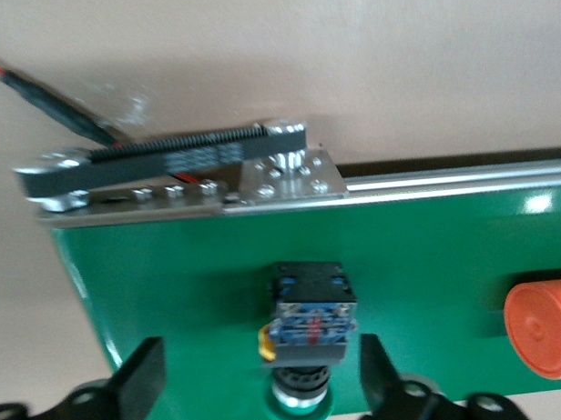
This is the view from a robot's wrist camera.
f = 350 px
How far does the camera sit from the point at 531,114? 212 mm
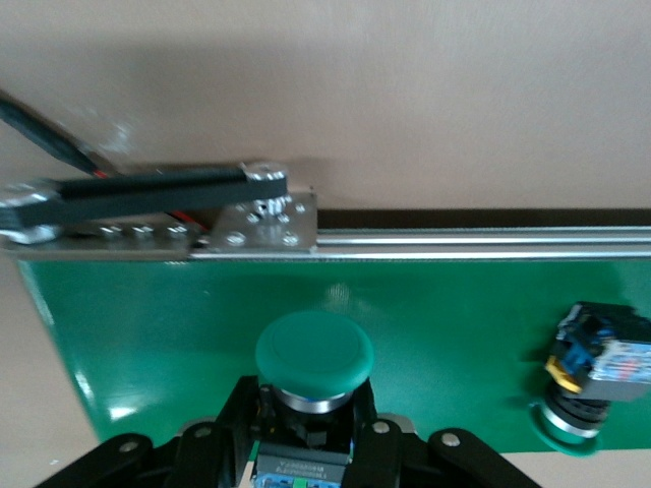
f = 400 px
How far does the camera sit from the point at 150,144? 213 mm
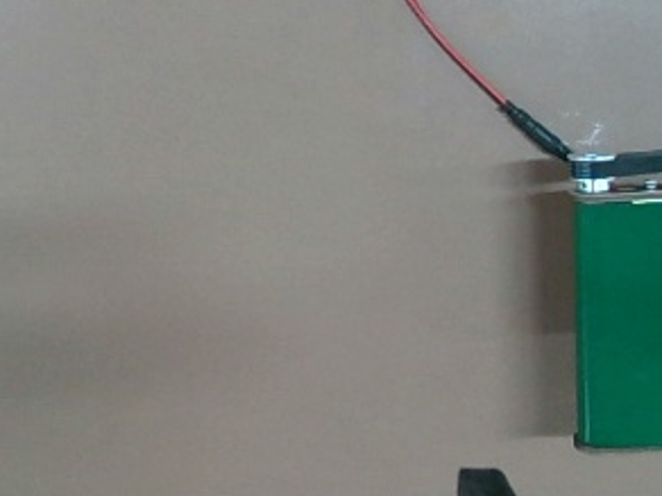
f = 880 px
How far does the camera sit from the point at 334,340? 606 mm
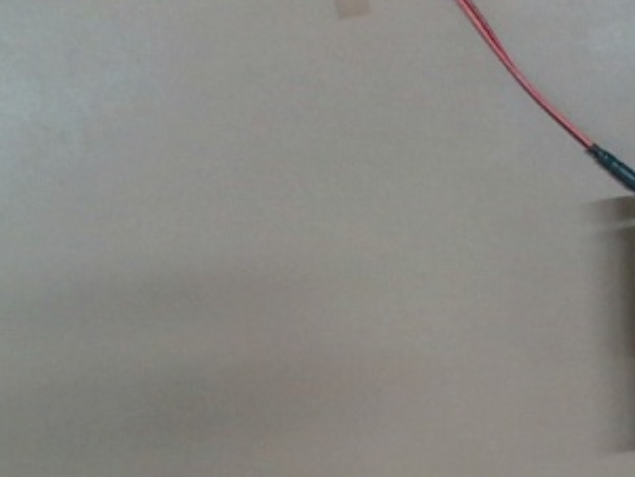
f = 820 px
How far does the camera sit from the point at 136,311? 627 mm
